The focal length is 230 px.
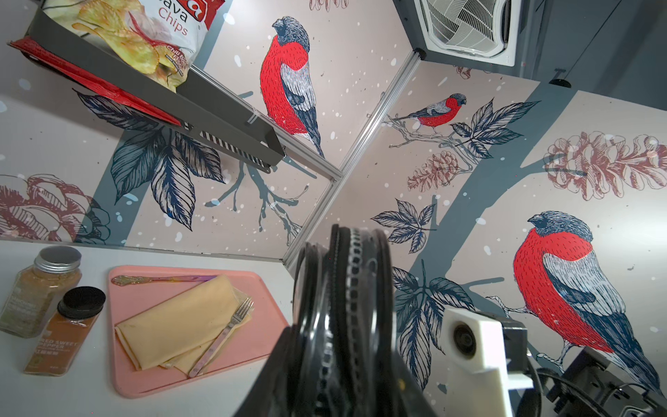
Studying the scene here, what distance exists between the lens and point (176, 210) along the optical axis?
24.96 inches

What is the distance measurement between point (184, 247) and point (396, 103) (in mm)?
872

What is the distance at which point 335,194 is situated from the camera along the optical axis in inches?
38.75

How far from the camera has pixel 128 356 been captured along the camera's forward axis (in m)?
0.375

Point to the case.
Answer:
(347,289)

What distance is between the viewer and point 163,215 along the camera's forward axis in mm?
617

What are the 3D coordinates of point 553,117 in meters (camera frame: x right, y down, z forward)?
(0.591, -0.215, 0.624)

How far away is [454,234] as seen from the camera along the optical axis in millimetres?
700

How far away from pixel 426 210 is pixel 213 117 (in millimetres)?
641

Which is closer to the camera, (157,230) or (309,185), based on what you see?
(157,230)

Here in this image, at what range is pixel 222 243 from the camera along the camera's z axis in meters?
0.784

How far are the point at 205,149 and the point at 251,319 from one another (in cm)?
42.8

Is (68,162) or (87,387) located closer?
(87,387)

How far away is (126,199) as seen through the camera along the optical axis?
21.45 inches

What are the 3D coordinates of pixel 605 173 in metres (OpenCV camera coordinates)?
(0.642, -0.067, 0.549)

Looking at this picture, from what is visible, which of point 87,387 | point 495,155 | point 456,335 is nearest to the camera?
point 456,335

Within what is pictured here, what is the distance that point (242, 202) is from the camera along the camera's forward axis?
763 mm

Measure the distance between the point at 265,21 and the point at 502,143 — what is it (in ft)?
2.318
